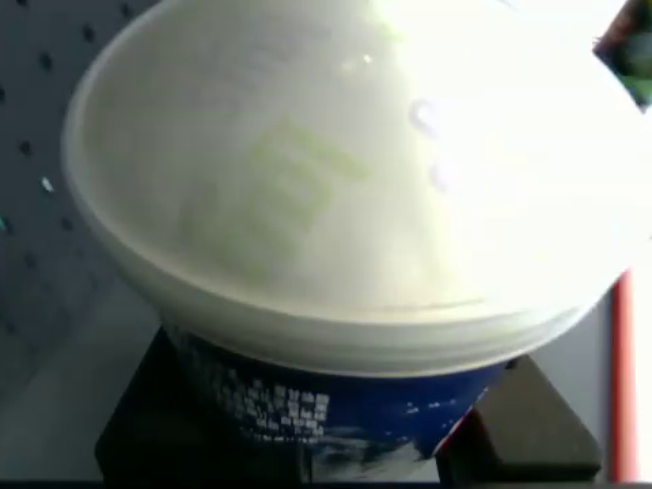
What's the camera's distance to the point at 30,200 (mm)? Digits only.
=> 186
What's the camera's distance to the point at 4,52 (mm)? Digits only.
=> 153
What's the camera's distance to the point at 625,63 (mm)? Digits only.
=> 329
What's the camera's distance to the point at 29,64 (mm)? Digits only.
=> 164
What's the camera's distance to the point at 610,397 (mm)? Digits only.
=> 246
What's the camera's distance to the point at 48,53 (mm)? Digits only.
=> 171
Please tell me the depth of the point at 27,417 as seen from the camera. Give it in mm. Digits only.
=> 203
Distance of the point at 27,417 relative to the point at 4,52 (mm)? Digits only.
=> 166
